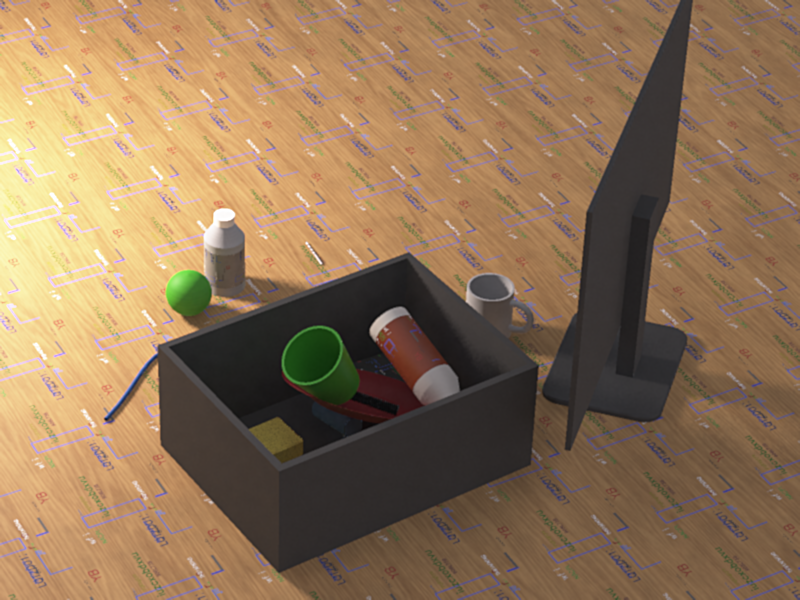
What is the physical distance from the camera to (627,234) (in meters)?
3.420

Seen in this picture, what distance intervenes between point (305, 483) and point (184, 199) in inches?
33.45

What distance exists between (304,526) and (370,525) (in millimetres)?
112

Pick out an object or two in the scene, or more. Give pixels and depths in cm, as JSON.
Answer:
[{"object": "monitor", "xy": [619, 262], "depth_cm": 340.0}, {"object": "mug", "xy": [497, 302], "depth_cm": 359.3}]

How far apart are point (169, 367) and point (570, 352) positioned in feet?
2.017

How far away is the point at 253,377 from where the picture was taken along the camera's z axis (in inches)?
136.04

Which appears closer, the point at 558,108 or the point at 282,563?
the point at 282,563

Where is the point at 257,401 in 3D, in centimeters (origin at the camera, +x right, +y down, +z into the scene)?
(-19.5, 13.9, 348.5)

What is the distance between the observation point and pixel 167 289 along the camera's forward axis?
3642mm

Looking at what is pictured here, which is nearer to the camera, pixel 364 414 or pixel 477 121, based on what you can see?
pixel 364 414

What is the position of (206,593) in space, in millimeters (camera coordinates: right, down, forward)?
(-244, 369, 3205)

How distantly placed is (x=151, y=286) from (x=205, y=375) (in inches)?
14.18

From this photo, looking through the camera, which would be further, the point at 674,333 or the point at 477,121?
the point at 477,121

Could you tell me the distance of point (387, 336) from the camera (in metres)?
3.393

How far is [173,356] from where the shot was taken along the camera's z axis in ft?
10.877

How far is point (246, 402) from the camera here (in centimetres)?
347.3

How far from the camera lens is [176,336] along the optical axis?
3.629m

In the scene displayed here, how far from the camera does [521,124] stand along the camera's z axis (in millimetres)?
4108
